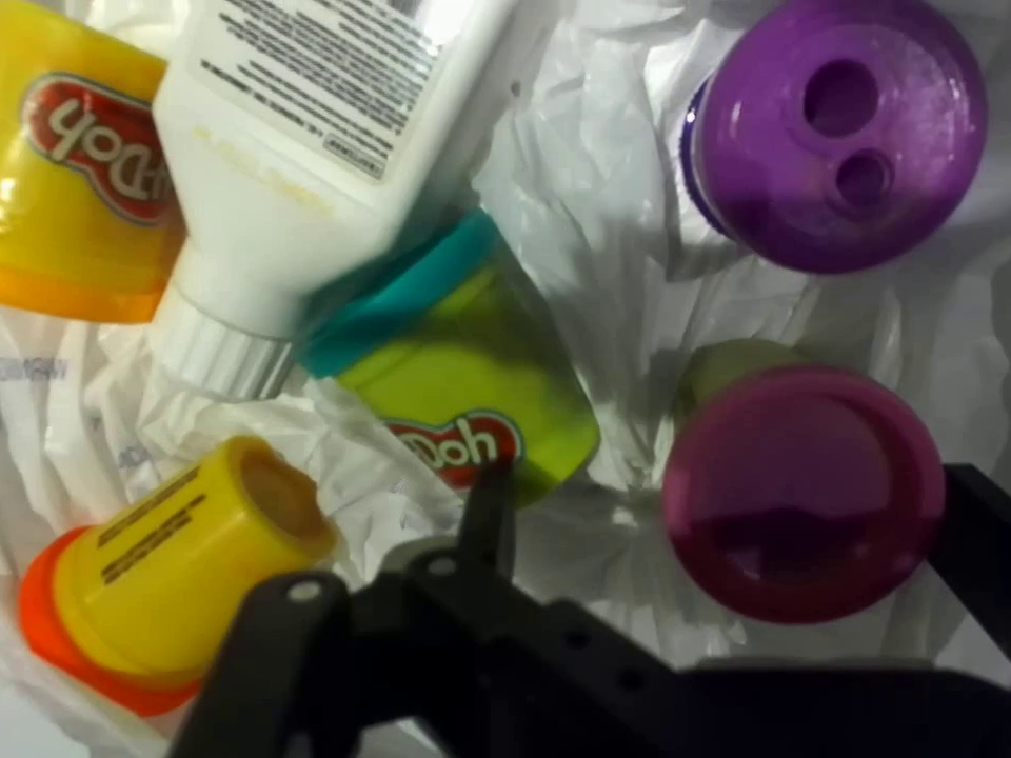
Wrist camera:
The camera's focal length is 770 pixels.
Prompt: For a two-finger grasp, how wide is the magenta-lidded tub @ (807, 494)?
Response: Maybe 52 mm.

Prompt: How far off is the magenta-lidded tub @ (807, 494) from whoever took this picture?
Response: Roughly 148 mm from the viewpoint.

